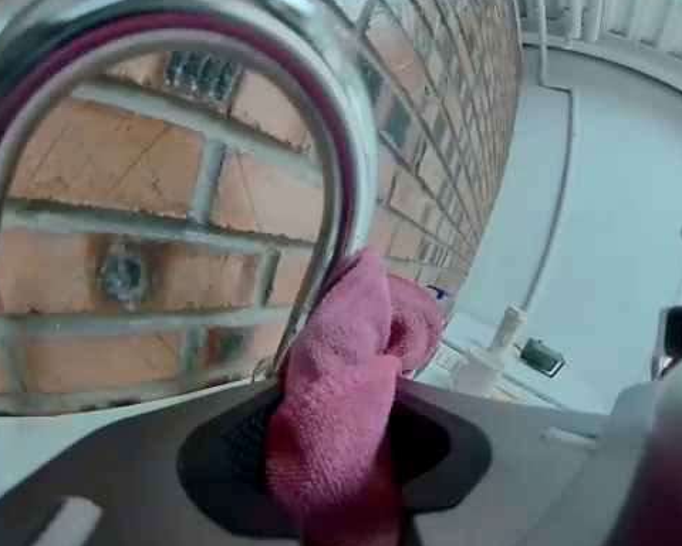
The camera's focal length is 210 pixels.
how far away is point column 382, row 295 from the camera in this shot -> 9.0 centimetres.
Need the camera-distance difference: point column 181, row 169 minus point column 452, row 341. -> -59.8 centimetres.
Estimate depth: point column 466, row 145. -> 39.6 centimetres.
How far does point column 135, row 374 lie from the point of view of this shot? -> 10.6 centimetres.
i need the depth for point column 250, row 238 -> 14.1 centimetres.
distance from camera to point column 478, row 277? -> 115.3 centimetres.
